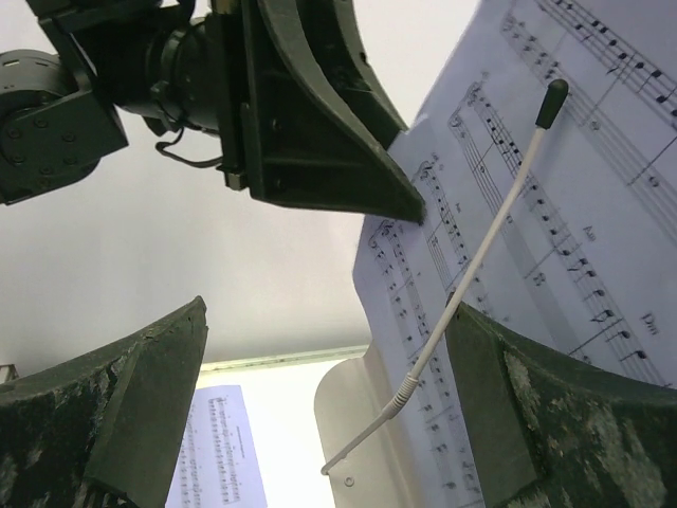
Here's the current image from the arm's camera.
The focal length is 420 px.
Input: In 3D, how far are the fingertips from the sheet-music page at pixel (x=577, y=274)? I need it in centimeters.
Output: Something like 8.2 centimeters.
